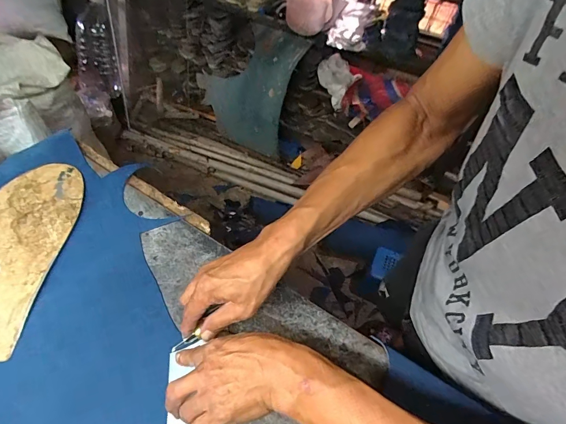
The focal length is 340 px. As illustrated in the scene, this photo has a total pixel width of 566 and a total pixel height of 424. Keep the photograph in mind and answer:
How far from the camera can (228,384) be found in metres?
0.296

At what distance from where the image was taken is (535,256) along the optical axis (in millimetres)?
281

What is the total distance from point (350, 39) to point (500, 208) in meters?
1.288

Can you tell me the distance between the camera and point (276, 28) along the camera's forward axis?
147.1 centimetres

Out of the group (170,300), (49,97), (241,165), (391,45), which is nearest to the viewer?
(170,300)

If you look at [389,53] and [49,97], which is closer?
[49,97]

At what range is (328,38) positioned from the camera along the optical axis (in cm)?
140.8

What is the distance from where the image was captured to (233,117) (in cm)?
176.7

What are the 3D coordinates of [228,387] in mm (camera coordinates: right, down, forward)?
(-49, 155, 295)

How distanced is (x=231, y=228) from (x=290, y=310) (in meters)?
1.167

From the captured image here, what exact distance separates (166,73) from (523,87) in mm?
1810

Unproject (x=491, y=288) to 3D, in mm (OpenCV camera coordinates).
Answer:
(200, 75, 351)

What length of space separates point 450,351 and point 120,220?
491 millimetres

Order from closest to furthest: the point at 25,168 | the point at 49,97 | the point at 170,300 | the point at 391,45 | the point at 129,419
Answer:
1. the point at 129,419
2. the point at 170,300
3. the point at 25,168
4. the point at 49,97
5. the point at 391,45

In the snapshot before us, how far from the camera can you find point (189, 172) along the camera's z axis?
174.0cm

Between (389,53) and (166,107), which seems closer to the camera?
(389,53)

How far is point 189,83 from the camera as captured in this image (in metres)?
1.787

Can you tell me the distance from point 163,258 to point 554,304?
16.11 inches

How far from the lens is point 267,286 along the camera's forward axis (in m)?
0.347

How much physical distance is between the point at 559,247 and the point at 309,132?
153.5 cm

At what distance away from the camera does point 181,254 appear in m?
0.461

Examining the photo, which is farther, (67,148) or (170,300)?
(67,148)

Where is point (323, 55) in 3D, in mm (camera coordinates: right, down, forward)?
(161, -674, 1534)
